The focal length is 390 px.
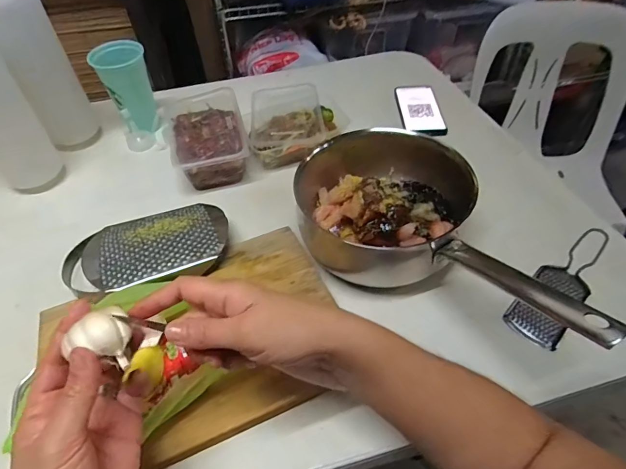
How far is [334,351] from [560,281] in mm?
343

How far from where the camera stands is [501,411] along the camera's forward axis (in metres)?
0.315

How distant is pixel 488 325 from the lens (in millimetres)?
443

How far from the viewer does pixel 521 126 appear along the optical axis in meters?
1.128

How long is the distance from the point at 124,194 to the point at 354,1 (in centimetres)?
80.7

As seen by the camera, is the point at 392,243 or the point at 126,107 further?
the point at 126,107

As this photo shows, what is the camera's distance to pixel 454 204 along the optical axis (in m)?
0.525

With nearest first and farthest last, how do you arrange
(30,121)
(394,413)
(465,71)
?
(394,413) < (30,121) < (465,71)

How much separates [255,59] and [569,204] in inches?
31.53

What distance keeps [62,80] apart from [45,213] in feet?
0.715

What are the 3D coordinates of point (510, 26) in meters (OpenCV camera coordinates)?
(0.559, -0.593, 1.109)

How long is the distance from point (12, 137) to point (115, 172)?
5.72 inches

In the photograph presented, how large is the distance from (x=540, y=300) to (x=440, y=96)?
19.83 inches

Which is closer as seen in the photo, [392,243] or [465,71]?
[392,243]

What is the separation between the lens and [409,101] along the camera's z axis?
2.362 ft

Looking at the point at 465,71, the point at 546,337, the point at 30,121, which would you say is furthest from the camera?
the point at 465,71

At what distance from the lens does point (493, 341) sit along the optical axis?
16.88 inches

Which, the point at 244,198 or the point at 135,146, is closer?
the point at 244,198

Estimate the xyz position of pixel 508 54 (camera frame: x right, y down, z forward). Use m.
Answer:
(0.594, -0.553, 1.192)

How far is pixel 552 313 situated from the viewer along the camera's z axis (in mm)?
320

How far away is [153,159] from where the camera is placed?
0.658 m

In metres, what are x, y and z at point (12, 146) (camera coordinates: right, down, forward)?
(-0.439, -0.130, 0.541)

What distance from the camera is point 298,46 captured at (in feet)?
3.341
